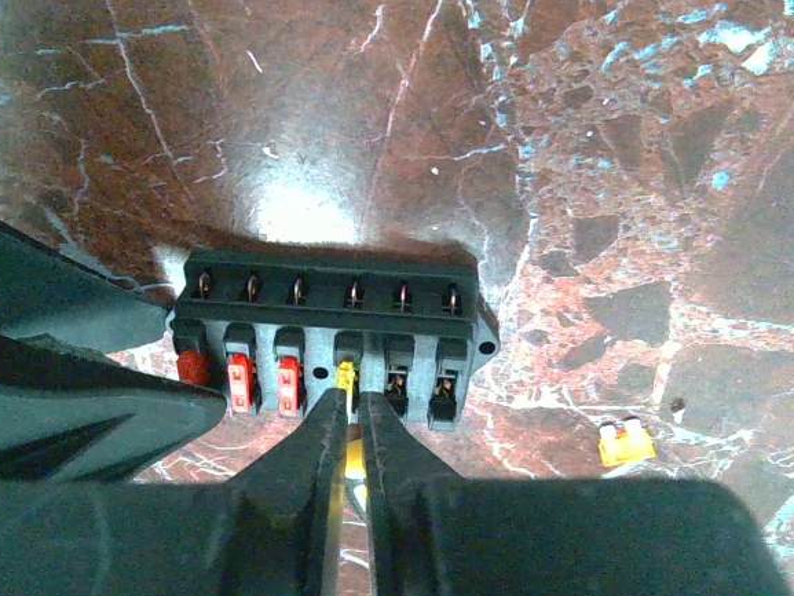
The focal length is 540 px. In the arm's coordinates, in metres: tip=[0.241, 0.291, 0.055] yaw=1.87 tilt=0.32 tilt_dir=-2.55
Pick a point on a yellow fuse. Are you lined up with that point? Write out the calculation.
Yellow fuse: at (348, 375)
Going straight down, the gripper lands at: (342, 371)
Offset right in the image ≈ 0.002 m
Offset up in the image ≈ 0.000 m
Image right, in the arm's axes = (cos(yaw), sin(yaw)) = (cos(1.87), sin(1.87)) = (-0.295, 0.956)
Image up, in the arm's axes = (-sin(yaw), cos(yaw)) = (-0.956, -0.295)
Move = offset right × image right + offset up × image up = 0.002 × (-0.295, 0.956) + 0.000 × (-0.956, -0.295) = (-0.001, 0.002) m
New position = tip + move = (0.241, 0.291) + (-0.001, 0.002) = (0.240, 0.293) m
Distance to move = √((-0.001)² + 0.002²) = 0.002 m
Lined up (within 0.02 m)? 0.002 < 0.02, so yes
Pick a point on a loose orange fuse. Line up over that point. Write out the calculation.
Loose orange fuse: at (625, 443)
Going straight down, the gripper lands at: (342, 371)
Offset right in the image ≈ 0.103 m
Offset up in the image ≈ -0.050 m
Image right, in the arm's axes = (cos(yaw), sin(yaw)) = (cos(1.87), sin(1.87)) = (-0.295, 0.956)
Image up, in the arm's axes = (-sin(yaw), cos(yaw)) = (-0.956, -0.295)
Move = offset right × image right + offset up × image up = 0.103 × (-0.295, 0.956) + (-0.050) × (-0.956, -0.295) = (0.017, 0.113) m
New position = tip + move = (0.241, 0.291) + (0.017, 0.113) = (0.258, 0.404) m
Distance to move = √(0.017² + 0.113²) = 0.114 m
Lined up already (within 0.02 m)? 0.114 ≥ 0.02, so no
